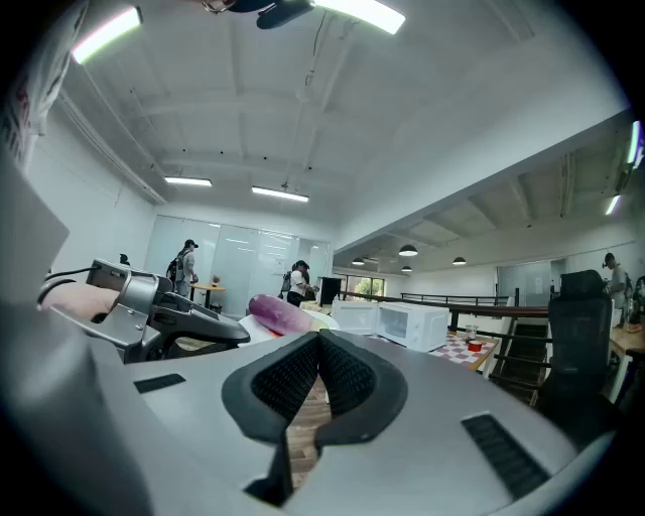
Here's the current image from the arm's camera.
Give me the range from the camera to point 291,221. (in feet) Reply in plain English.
Point 291,221 is at a depth of 14.1 feet.

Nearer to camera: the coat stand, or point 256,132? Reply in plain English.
I can't spot any coat stand.

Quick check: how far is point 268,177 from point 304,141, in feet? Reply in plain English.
In the real scene, point 268,177 and point 304,141 are separated by 4.7 feet, point to point.

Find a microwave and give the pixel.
415,326

